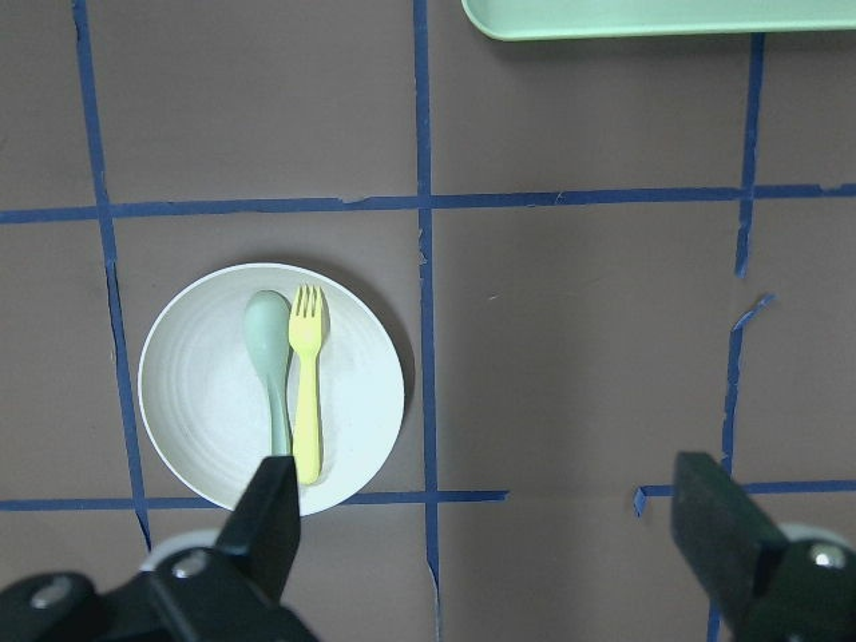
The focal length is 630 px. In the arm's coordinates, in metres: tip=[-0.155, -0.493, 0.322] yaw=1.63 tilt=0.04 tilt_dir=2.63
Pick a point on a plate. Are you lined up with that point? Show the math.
Plate: pixel (203, 397)
Where the gripper would land: (455, 296)
Offset right in the picture ~ -0.198 m
Offset up in the picture ~ -0.077 m
Picture right, in the arm's axes = (cos(yaw), sin(yaw)) = (cos(1.63), sin(1.63)) = (-0.059, 0.998)
Picture up, in the arm's axes = (-sin(yaw), cos(yaw)) = (-0.998, -0.059)
Move = offset right * picture right + offset up * picture up = -0.198 * (-0.059, 0.998) + (-0.077) * (-0.998, -0.059) = (0.089, -0.193) m
New position = tip + move = (-0.155, -0.493) + (0.089, -0.193) = (-0.066, -0.686) m
Distance to move = sqrt(0.089**2 + (-0.193)**2) = 0.213 m
Lined up (within 0.02 m)? 0.213 >= 0.02, so no
